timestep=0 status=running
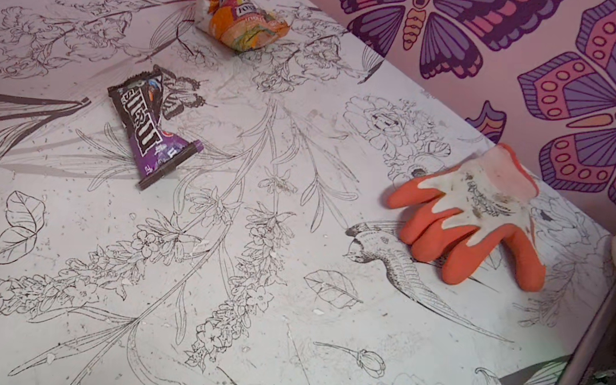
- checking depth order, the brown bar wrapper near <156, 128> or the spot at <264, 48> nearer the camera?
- The nearer one is the brown bar wrapper near <156, 128>.
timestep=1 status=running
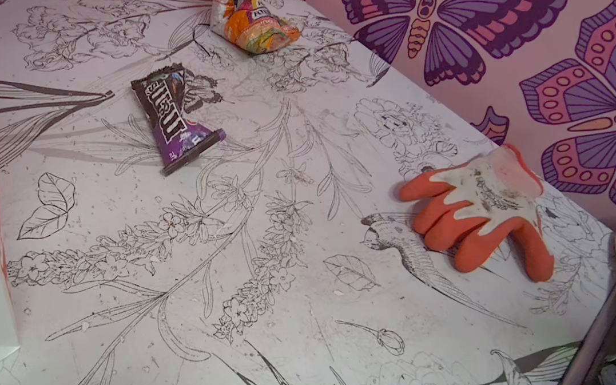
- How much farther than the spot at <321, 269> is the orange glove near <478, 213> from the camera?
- 0.112 m behind.
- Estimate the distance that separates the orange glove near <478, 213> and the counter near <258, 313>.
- About 0.266 m, straight-line.
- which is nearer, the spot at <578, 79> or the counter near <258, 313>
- It looks like the counter near <258, 313> is nearer.
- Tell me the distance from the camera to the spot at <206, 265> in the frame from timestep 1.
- 0.284 m.
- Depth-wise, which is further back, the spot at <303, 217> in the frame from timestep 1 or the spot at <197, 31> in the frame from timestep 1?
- That's the spot at <197, 31> in the frame from timestep 1.
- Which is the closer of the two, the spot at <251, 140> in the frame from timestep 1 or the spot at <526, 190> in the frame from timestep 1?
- The spot at <251, 140> in the frame from timestep 1, it seems.
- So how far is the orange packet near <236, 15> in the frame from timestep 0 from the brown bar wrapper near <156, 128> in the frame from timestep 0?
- I get 0.231 m.
